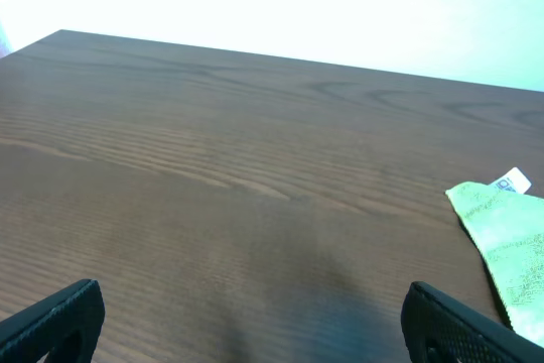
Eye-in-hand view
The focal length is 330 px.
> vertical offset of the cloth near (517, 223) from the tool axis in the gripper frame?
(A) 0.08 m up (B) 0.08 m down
B
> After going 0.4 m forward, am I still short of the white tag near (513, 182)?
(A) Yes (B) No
B
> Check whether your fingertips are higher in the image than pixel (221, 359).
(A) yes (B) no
A
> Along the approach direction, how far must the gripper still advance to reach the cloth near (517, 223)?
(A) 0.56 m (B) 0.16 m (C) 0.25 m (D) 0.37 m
B
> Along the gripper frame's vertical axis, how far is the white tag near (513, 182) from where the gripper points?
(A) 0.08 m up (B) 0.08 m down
B
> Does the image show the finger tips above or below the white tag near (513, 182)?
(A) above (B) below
B
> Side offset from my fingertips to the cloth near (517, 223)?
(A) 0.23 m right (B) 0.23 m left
A
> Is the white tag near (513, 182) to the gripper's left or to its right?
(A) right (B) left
A
